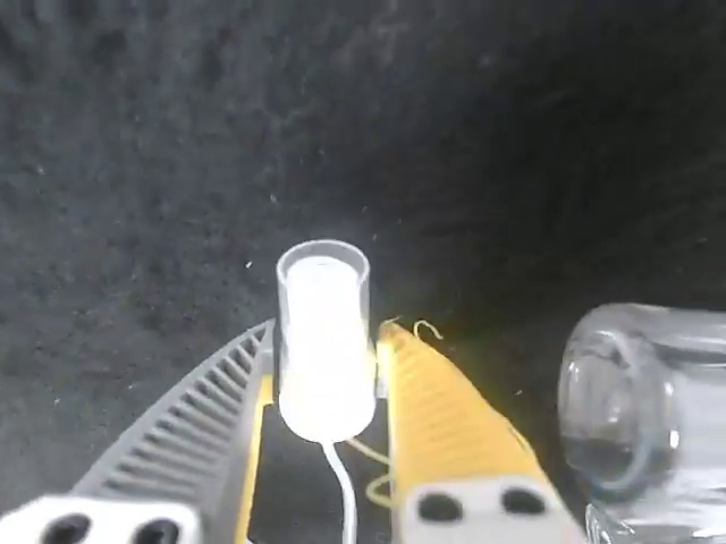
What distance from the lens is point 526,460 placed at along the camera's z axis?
88 millimetres

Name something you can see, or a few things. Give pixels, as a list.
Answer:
- bare bottle (647,419)

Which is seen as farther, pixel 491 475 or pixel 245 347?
pixel 245 347

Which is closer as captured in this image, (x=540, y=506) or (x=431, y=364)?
(x=540, y=506)

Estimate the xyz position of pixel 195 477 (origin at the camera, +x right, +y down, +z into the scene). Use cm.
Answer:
(-2.6, 3.5, 8.6)

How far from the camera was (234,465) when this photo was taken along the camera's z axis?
0.090m

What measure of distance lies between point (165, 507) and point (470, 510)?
0.147 feet

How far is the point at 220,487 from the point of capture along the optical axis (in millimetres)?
85

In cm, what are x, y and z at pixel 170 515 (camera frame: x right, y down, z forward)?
(-2.5, 3.5, 7.4)

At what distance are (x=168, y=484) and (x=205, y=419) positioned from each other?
0.016 metres

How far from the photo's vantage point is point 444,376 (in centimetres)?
11.1

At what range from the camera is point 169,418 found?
9.8cm

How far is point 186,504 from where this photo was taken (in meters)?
0.078

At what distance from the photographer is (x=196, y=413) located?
0.328 ft

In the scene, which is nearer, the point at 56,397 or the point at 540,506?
the point at 540,506

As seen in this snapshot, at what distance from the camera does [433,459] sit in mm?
90
